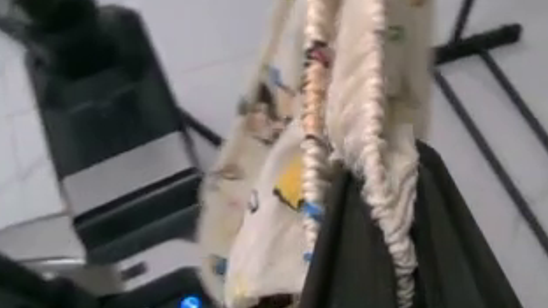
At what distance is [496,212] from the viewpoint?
1120 mm

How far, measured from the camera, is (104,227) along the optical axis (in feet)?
2.028

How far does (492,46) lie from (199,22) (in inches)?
27.81

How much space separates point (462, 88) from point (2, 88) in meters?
0.999

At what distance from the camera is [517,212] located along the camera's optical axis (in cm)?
111.9

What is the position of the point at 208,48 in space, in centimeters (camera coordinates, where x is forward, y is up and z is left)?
(133.3, 24.1, 14.5)

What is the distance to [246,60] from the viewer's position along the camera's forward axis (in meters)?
1.317

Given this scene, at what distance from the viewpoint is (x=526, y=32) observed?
137.3 cm

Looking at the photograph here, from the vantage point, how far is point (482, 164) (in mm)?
1178

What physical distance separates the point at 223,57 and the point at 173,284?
2.694 ft

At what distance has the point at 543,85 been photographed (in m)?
1.286

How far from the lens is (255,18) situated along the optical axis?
1.386m

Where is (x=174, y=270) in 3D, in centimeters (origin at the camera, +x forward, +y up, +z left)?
(58.0, -11.7, 9.7)

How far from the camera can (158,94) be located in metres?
0.674

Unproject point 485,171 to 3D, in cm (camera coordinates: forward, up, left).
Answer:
(116.8, -3.8, -45.4)
